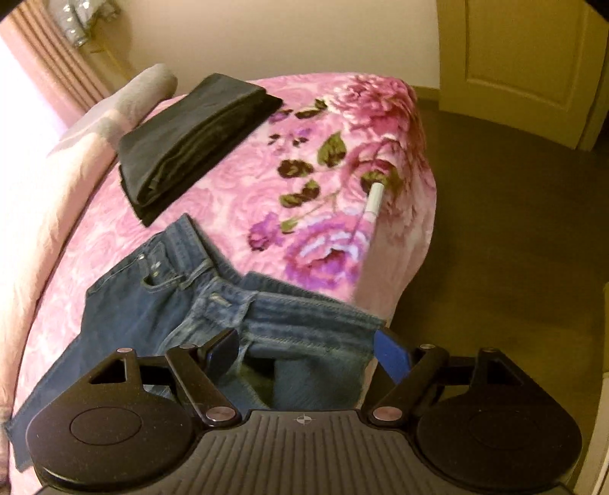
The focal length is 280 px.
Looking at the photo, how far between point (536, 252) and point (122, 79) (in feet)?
7.05

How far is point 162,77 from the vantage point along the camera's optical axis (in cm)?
65.0

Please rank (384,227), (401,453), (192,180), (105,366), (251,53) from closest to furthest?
1. (401,453)
2. (105,366)
3. (384,227)
4. (192,180)
5. (251,53)

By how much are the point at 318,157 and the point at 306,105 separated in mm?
148

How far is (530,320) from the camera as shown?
60.8cm

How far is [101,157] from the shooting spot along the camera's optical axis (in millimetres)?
576

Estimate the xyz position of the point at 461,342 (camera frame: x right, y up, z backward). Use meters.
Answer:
(0.435, -0.226, -0.653)

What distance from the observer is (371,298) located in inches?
13.36

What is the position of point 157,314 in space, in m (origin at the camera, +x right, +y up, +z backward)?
(-0.202, -0.079, -0.357)

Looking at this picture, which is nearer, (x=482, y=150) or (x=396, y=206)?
(x=396, y=206)

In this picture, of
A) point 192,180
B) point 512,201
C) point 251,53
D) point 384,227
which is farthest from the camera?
point 251,53

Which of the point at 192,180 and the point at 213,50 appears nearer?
the point at 192,180

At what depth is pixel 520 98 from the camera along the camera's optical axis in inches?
29.94

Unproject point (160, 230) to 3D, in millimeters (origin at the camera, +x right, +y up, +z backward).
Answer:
(-250, 49, -458)

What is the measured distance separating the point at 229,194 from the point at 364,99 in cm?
28.0

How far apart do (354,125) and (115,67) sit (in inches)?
64.62

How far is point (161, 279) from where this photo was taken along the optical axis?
38.6cm

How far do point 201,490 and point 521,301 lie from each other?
0.91m

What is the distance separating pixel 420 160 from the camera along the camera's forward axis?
44.7 cm

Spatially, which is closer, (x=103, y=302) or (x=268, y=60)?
(x=103, y=302)

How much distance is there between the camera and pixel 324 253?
32.5cm

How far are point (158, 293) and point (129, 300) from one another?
0.227ft

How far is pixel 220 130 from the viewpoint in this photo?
440 millimetres
